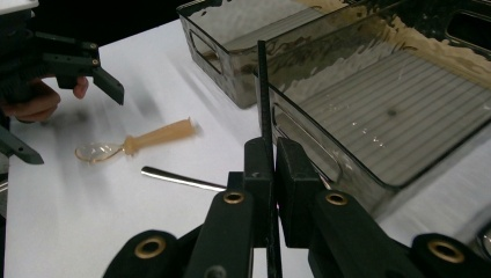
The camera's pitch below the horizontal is 50°.
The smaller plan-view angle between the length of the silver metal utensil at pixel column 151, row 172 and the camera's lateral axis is 19°.
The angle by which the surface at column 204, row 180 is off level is 0°.
